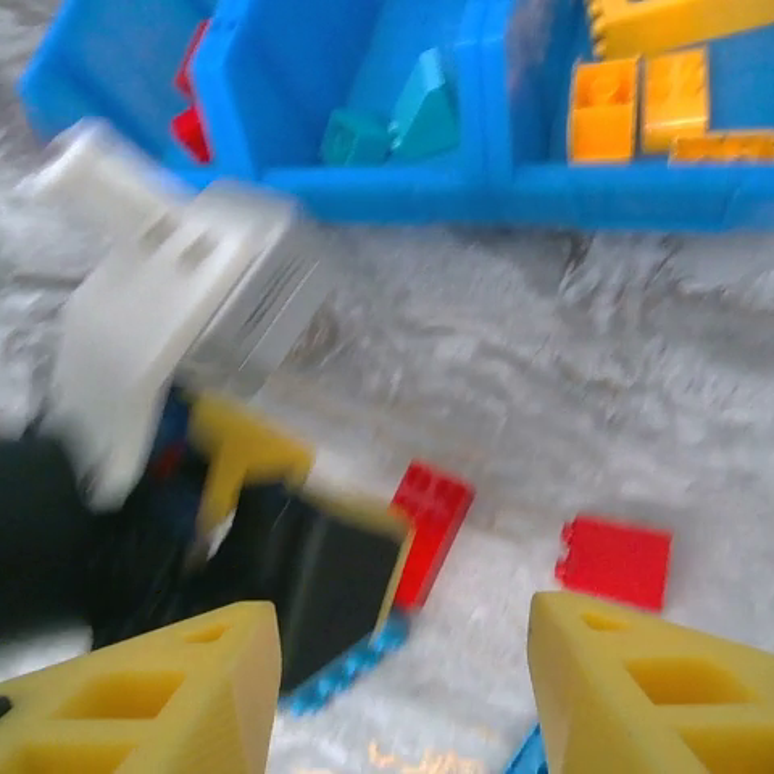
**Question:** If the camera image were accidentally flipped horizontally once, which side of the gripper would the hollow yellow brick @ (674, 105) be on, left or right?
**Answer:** left

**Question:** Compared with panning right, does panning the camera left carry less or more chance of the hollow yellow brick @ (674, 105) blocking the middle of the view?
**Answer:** less

